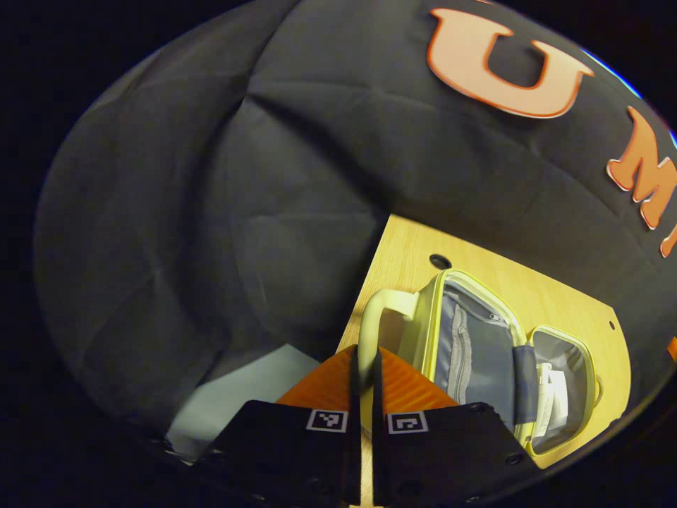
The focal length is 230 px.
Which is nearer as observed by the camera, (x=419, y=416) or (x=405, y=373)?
(x=419, y=416)

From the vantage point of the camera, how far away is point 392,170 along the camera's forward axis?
437 millimetres

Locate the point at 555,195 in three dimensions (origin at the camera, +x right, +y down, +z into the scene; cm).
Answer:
(47.1, -15.3, 30.1)

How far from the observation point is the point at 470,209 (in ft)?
1.45

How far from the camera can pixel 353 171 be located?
0.46 meters

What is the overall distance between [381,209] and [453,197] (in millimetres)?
179

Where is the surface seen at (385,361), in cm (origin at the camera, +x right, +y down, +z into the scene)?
(2.6, 7.4, 11.8)

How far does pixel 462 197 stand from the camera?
16.72 inches

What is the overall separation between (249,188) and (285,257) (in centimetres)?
20.8

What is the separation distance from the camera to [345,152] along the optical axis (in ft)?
1.39

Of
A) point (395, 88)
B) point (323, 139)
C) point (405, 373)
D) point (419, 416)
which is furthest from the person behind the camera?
point (323, 139)

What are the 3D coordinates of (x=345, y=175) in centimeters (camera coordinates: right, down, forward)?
(1.2, -19.5, 46.2)

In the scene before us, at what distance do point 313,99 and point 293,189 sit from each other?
0.22 metres

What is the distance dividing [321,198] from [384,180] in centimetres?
14.8

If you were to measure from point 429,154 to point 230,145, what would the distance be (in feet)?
1.33

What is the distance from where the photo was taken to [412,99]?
0.981 ft

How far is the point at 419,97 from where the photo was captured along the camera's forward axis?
0.29 metres

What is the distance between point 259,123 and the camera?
36.5 cm

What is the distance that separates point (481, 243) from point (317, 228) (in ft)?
1.38

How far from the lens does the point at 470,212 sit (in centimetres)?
44.3

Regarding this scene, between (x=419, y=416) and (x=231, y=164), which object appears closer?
(x=419, y=416)

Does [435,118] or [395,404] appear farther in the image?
[435,118]

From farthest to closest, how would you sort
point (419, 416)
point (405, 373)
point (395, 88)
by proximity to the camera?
point (395, 88), point (405, 373), point (419, 416)
